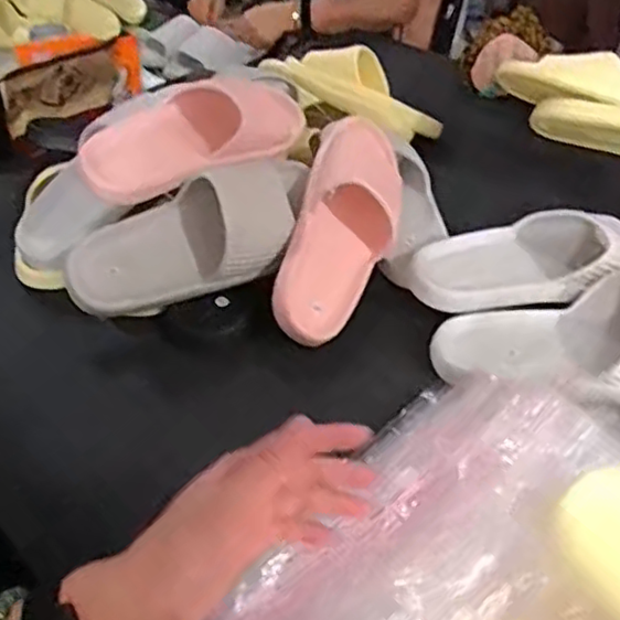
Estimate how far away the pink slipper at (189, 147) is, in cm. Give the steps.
Edge pixels: (81, 173), (295, 101)
True size parallel to the image plane ≈ 22.8 cm
Size in pixels = √((295 - 81)² + (173 - 101)²) = 226 px
Focal length ≈ 710 px
Distance from the camera = focal length · true size / size in pixels = 710 · 22.8 / 226 = 71.6 cm
